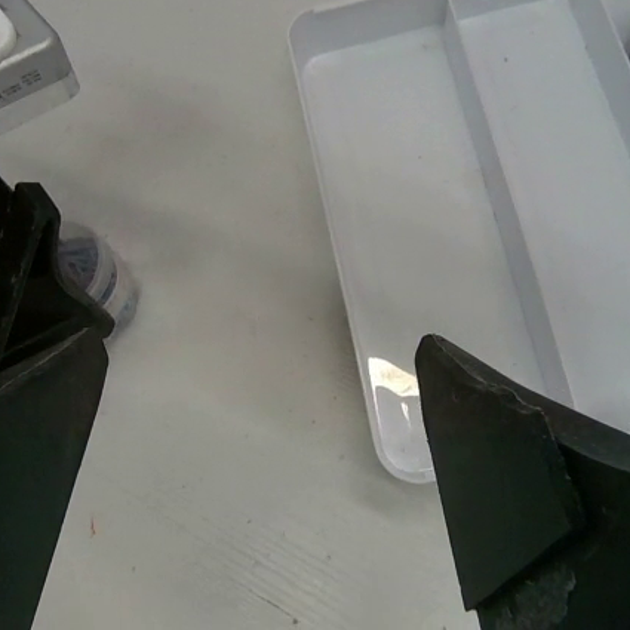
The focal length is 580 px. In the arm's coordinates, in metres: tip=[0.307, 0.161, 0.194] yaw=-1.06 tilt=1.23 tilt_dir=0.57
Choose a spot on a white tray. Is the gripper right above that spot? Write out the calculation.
White tray: pixel (512, 215)
Where the gripper would land: (330, 419)
Offset right in the picture: about 0.100 m
Offset up in the picture: about 0.098 m
Picture right, in the arm's axes = (cos(yaw), sin(yaw)) = (cos(-1.06), sin(-1.06)) = (0.489, -0.872)
Picture up, in the arm's axes = (-sin(yaw), cos(yaw)) = (0.872, 0.489)
Move = offset right * picture right + offset up * picture up = 0.100 * (0.489, -0.872) + 0.098 * (0.872, 0.489) = (0.134, -0.039) m
Goal = tip + move = (0.307, 0.161) + (0.134, -0.039) = (0.441, 0.122) m
Distance to move = sqrt(0.134^2 + (-0.039)^2) = 0.140 m
Lined up (within 0.02 m)? 0.140 >= 0.02, so no
